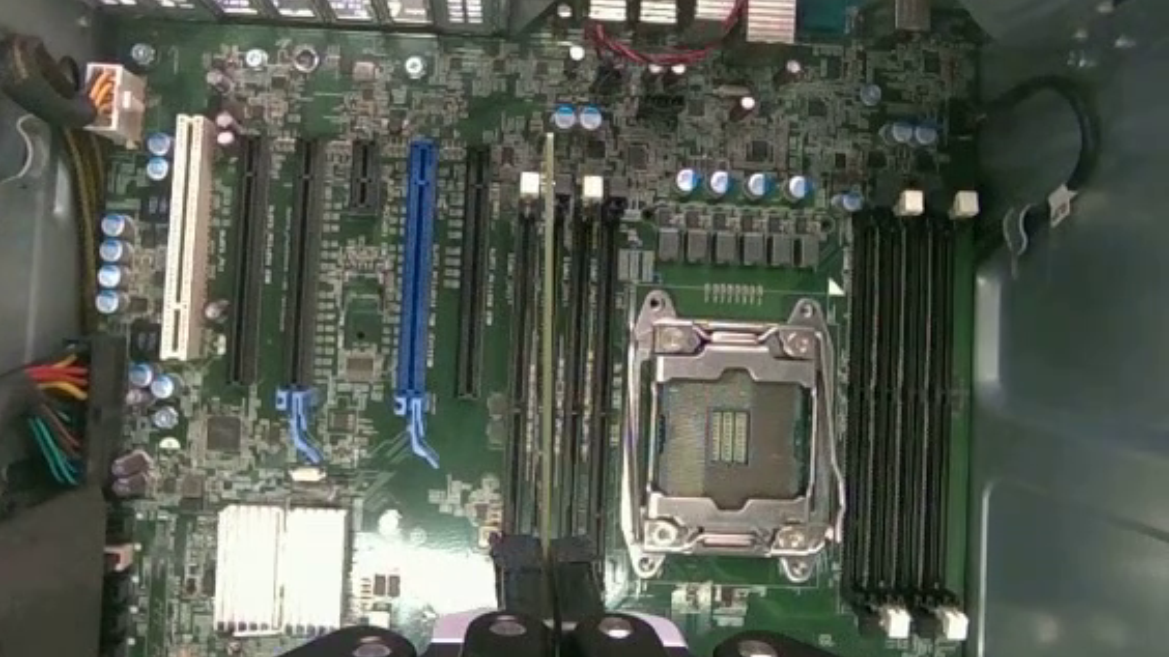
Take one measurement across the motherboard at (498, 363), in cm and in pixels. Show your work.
True size ≈ 30.4 cm
Endpoints: (132, 367), (969, 359)
Apparent size = √((969 − 132)² + (367 − 359)²) = 837 px
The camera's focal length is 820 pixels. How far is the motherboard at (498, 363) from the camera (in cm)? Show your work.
Depth = focal length × true size / apparent size = 820 × 30.4 / 837 = 29.8 cm
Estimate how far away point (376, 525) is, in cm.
29.2
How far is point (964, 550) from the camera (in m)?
0.295
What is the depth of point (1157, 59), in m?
0.223
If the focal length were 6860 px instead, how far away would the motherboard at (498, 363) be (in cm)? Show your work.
Depth = focal length × true size / apparent size = 6860 × 30.4 / 837 = 249.2 cm
